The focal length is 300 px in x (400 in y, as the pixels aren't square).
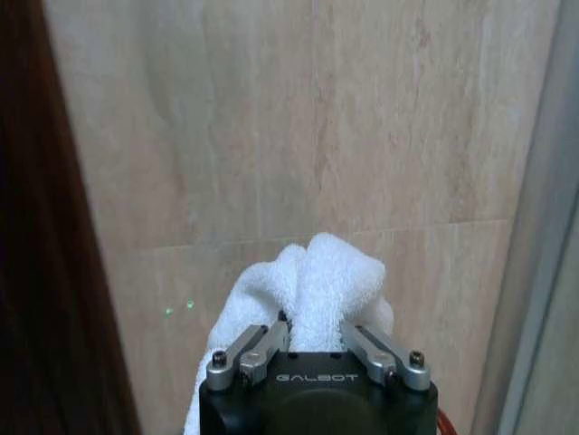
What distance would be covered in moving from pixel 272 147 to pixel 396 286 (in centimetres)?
19.8

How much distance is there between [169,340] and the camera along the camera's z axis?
36.0 centimetres

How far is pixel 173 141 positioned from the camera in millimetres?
299

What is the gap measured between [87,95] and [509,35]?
0.421 meters

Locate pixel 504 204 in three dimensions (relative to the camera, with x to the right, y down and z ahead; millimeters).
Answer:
(249, -16, 343)

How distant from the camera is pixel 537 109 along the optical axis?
12.30 inches

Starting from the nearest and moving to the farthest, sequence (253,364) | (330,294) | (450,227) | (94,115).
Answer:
1. (253,364)
2. (330,294)
3. (94,115)
4. (450,227)

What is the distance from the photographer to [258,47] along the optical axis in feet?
0.925

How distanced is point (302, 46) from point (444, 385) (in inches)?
15.06

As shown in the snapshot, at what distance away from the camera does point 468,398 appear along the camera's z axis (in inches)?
16.35

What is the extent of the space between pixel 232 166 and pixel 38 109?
17.4 cm

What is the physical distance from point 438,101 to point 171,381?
1.315ft

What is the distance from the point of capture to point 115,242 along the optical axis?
1.060 feet

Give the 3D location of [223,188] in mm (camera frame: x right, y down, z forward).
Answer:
(-73, -27, 315)

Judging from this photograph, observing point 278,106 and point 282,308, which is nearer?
point 282,308

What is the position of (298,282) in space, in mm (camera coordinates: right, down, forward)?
(5, 29, 190)

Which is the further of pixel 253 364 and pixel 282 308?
pixel 282 308

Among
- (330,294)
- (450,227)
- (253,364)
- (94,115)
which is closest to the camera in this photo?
(253,364)

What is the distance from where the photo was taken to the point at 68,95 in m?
0.282

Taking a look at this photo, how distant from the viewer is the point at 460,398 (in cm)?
41.6

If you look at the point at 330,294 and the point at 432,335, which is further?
the point at 432,335

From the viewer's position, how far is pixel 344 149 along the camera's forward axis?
1.028 ft

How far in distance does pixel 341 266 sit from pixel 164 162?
0.692 ft
